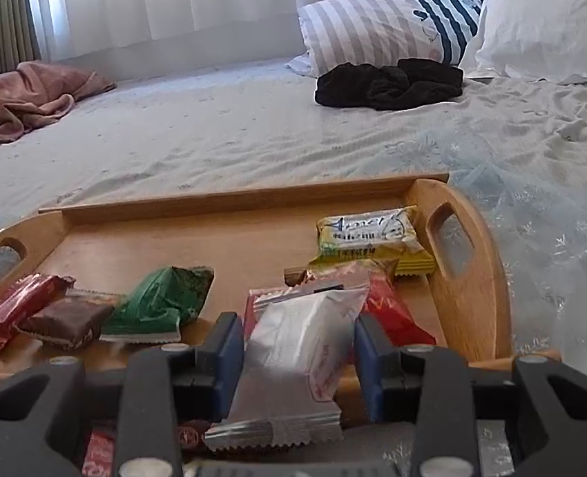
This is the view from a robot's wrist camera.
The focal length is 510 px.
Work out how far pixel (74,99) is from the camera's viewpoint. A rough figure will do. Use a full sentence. Looking through the camera, pixel (74,99) is about 147 centimeters away.
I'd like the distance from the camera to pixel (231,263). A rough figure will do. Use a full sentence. Pixel (231,263) lies at roughly 36 centimeters from the camera.
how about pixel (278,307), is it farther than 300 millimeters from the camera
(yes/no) no
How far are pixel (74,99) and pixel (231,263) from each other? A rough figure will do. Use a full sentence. Between pixel (74,99) and pixel (231,263), the distance is 136 centimeters.
